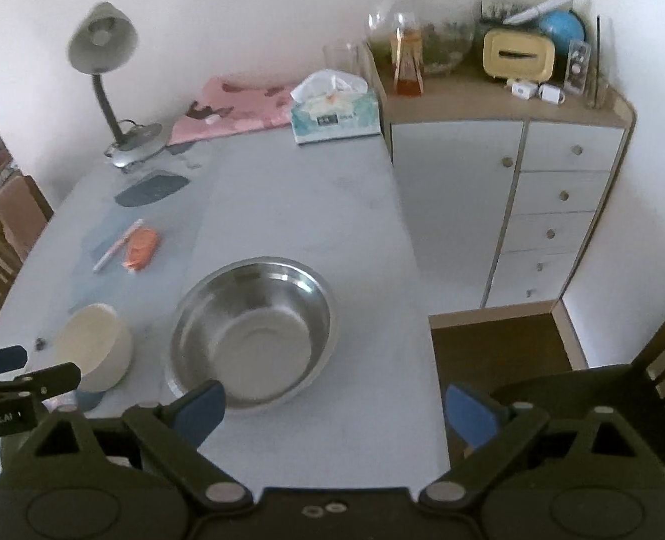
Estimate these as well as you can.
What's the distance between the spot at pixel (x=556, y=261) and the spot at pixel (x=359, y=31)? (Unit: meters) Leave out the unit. 0.867
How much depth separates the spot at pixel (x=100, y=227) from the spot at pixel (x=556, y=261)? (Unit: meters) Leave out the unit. 0.353
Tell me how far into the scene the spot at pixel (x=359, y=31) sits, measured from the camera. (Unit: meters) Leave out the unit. 0.824
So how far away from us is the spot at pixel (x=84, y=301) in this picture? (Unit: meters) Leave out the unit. 0.512
